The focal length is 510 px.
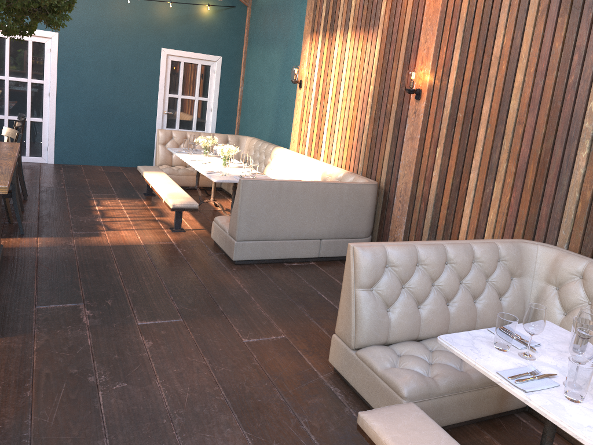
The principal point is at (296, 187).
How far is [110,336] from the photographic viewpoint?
3.38m

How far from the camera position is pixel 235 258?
496 cm

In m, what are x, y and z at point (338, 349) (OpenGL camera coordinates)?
(0.26, -1.00, -3.19)

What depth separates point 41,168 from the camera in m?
8.37

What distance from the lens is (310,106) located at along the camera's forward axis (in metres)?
7.37

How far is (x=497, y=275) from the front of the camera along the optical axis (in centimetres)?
353

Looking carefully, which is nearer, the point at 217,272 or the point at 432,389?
the point at 432,389

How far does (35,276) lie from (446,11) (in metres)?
4.37

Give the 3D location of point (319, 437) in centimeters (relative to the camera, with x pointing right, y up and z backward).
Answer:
(12, -128, -264)

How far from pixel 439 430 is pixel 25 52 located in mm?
8677

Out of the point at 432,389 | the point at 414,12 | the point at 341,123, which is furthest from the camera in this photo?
the point at 341,123

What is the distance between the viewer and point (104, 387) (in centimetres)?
283

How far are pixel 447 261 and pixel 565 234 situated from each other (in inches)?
40.9

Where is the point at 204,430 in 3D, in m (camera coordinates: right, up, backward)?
(-0.46, -1.22, -2.58)

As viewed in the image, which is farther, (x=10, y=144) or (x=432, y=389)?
(x=10, y=144)

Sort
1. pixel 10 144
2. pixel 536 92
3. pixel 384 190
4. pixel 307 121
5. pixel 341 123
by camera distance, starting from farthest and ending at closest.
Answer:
pixel 307 121, pixel 341 123, pixel 384 190, pixel 10 144, pixel 536 92

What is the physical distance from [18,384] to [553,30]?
4.26 m

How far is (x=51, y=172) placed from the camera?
26.7ft

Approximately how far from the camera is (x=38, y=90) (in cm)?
862

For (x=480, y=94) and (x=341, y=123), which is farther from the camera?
(x=341, y=123)

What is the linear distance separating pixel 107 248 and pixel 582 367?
4266 mm

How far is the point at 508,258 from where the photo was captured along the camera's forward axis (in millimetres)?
3583

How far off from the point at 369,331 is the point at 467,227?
1.99 m
